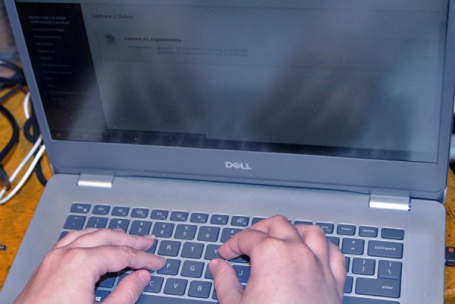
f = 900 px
Measured along its longest side, the keyboard key at (378, 287) is about 3.5 cm.
The object referred to as the laptop hinge at (390, 202) is roughly 3.5 cm long.
